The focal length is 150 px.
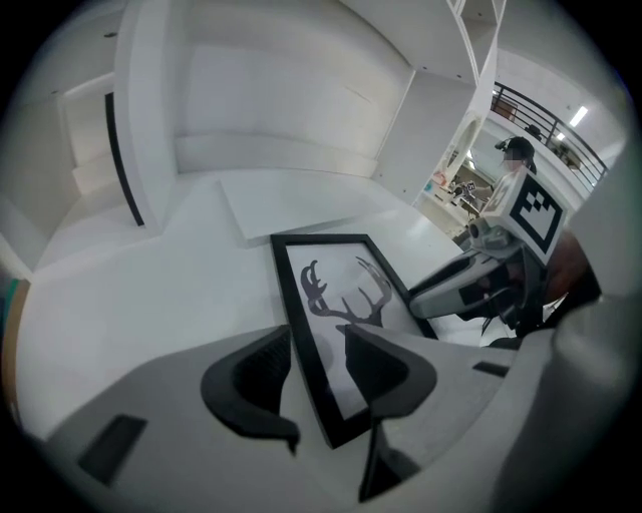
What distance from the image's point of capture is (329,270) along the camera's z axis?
17.0 cm

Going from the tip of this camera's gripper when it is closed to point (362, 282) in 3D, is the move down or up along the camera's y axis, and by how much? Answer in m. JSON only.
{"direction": "up", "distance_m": 0.021}

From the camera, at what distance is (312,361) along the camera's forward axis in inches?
3.93

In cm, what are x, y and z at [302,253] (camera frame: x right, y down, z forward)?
(-2.0, -0.1, 17.5)

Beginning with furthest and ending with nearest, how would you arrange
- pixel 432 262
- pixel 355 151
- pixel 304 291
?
pixel 355 151 > pixel 432 262 > pixel 304 291

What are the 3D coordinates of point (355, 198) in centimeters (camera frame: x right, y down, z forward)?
(9.0, -14.2, 36.6)

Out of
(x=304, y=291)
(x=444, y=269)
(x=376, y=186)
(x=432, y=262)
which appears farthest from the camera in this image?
(x=376, y=186)

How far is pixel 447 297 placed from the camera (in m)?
0.12

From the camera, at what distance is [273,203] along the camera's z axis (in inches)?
9.51

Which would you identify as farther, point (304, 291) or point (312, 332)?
point (304, 291)

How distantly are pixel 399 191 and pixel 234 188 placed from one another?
1.923 ft

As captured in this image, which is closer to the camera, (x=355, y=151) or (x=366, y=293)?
(x=366, y=293)

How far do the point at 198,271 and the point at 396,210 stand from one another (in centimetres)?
48.2

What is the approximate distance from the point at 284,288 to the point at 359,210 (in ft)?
0.83

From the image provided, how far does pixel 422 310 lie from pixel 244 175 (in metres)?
0.40

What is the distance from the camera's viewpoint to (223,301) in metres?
0.12

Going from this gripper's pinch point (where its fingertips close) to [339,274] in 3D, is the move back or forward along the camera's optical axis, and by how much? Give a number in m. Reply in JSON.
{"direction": "forward", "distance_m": 0.060}

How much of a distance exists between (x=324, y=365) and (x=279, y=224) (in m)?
0.17

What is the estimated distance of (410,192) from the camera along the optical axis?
1.701 feet

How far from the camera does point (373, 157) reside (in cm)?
55.7

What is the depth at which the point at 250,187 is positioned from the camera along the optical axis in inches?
10.31

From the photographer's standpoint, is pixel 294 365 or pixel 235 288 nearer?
pixel 294 365

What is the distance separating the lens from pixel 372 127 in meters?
0.44

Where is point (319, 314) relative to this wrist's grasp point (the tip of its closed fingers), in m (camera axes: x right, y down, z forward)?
(-0.008, 0.000, 0.020)

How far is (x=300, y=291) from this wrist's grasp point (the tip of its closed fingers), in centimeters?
4.5

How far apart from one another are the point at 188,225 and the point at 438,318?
356 millimetres

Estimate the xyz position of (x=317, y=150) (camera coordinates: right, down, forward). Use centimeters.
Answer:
(-0.8, -31.6, 40.8)
